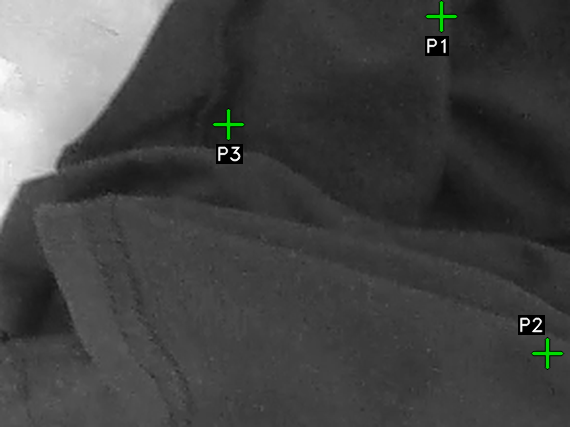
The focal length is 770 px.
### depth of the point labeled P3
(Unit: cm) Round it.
21cm

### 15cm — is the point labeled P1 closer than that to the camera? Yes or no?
no

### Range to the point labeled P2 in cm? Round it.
14cm

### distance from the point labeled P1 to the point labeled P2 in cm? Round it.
9cm

